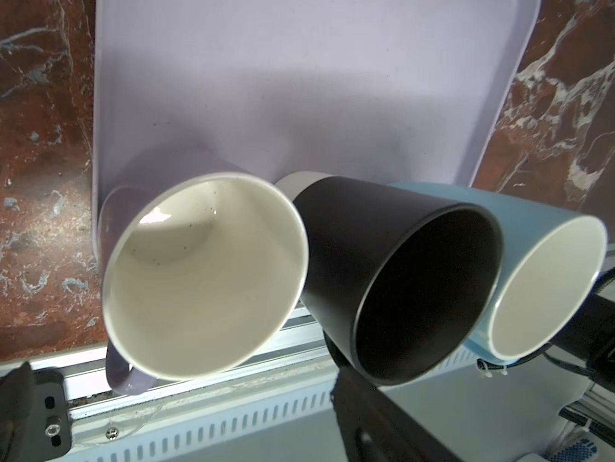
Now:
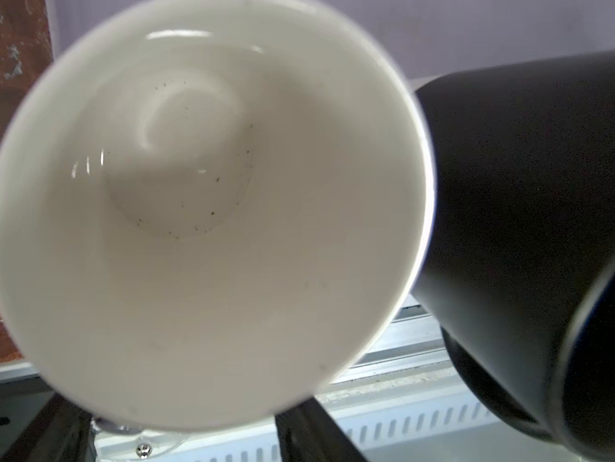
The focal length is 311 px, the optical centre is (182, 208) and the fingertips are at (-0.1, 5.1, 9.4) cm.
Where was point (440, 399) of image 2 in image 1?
[327, 382]
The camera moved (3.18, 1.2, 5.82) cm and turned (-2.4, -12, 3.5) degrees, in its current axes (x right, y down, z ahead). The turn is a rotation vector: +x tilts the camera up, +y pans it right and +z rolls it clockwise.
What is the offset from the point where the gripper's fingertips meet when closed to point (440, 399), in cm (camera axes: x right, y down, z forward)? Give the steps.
Match in image 1: (327, 382)
Lens distortion: small, but non-square pixels can throw off triangulation
Depth by eye ≈ 22.1 cm
Right of the camera ≈ 18.4 cm
Down from the camera ≈ 12.7 cm
Offset = (right, down, depth) - fingertips = (18.4, 12.7, 22.1) - (-0.1, 5.1, 9.4) = (18.5, 7.6, 12.7) cm
Between the fingers? no
